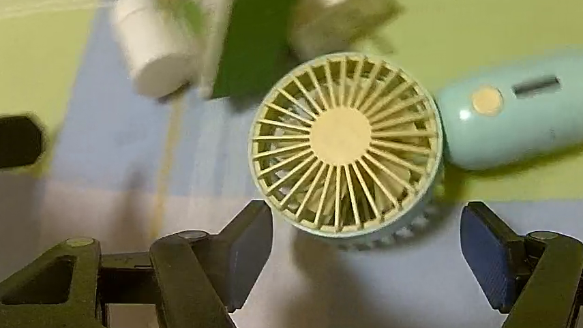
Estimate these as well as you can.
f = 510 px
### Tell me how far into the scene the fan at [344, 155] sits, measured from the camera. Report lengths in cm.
approx. 13.6cm

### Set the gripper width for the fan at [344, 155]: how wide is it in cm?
approx. 5.3cm

